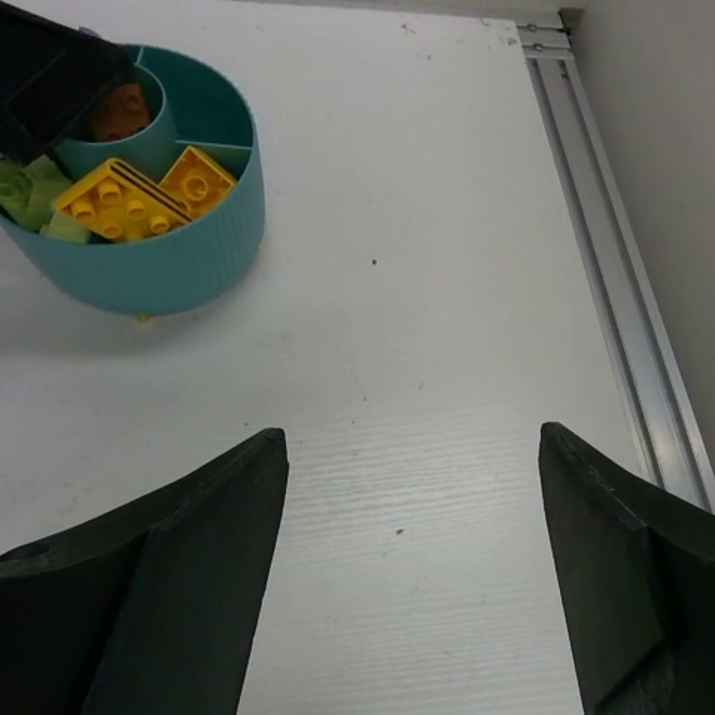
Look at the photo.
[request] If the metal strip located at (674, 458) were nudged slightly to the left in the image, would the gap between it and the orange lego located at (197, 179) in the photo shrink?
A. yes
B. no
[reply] A
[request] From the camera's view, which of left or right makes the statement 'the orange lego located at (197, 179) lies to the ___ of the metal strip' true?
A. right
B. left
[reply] B
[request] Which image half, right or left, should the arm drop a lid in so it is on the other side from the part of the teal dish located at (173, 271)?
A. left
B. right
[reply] B
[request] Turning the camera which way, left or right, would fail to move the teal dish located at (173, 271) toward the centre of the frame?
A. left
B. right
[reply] B
